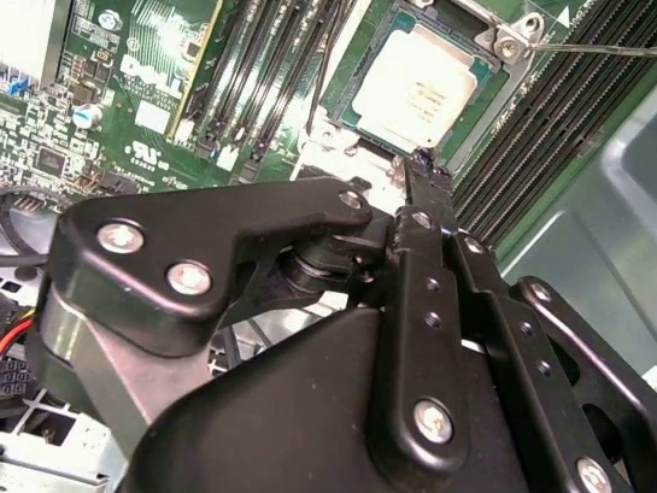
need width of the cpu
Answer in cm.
I'd say 4.2 centimetres.
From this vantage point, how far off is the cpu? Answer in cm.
The cpu sits about 19.9 centimetres away.
